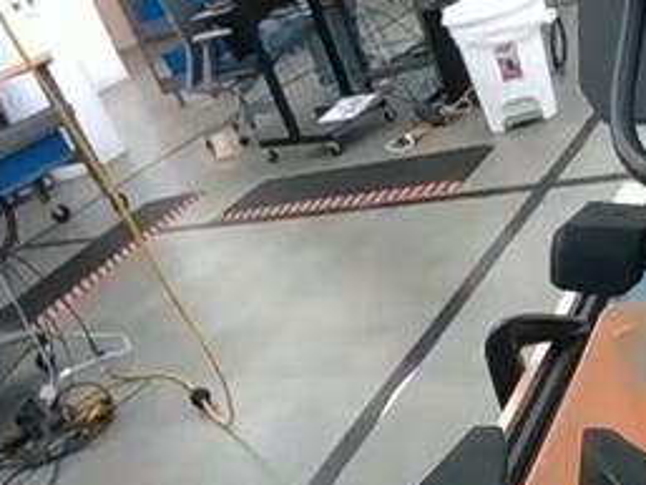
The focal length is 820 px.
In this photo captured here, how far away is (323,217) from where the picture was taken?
145.81 inches

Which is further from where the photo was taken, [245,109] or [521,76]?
[245,109]

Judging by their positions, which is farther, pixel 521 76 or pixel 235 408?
pixel 521 76

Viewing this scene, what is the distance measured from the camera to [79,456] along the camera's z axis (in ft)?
8.50

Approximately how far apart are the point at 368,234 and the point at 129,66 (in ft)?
11.24

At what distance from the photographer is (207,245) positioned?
12.977 ft

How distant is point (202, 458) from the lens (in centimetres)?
232.0

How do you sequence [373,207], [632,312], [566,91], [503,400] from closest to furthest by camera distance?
[632,312] → [503,400] → [373,207] → [566,91]

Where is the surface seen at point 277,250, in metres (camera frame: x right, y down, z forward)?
(-0.177, 0.038, 3.556)

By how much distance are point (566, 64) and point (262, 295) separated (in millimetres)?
2145

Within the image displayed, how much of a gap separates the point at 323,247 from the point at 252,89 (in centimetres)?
244.3

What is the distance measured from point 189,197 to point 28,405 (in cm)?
202.3

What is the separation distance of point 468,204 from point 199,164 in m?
2.53

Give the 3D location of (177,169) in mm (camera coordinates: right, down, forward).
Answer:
(-884, -445, 5430)

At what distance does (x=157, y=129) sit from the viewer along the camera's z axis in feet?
19.86

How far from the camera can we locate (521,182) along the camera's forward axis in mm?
3218

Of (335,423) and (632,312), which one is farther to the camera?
(335,423)

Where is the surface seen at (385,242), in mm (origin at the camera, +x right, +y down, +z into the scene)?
(253, 2, 3207)

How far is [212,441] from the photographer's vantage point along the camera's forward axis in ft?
7.83

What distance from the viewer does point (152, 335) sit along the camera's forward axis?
323.0 cm

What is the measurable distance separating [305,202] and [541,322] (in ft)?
11.13

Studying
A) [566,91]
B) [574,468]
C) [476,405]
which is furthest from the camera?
[566,91]

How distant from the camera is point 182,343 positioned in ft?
10.04
